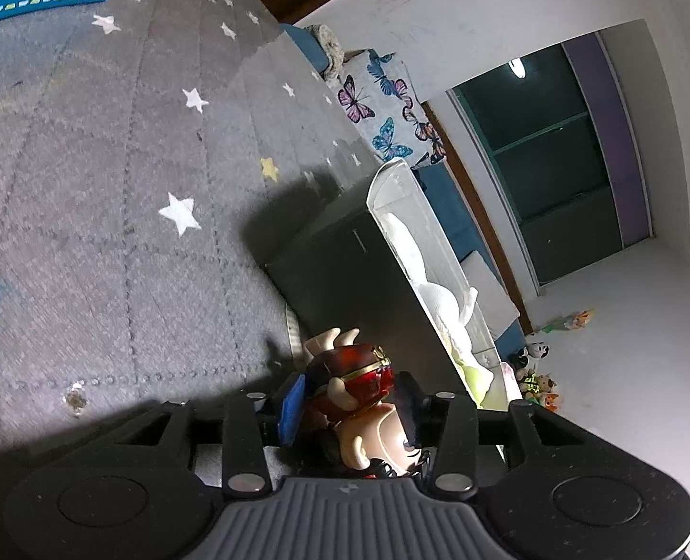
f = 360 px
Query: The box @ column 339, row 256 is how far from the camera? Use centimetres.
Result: That's 18.1 centimetres.
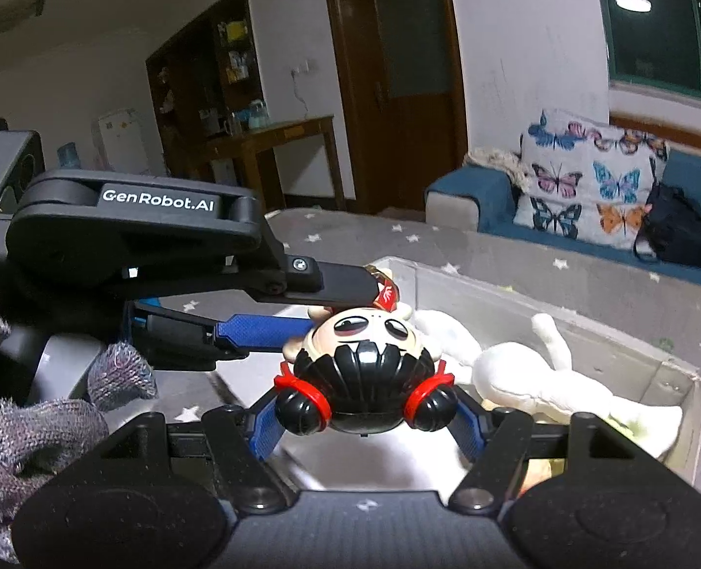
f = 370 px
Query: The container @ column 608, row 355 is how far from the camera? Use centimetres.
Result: That's 19.7 centimetres.
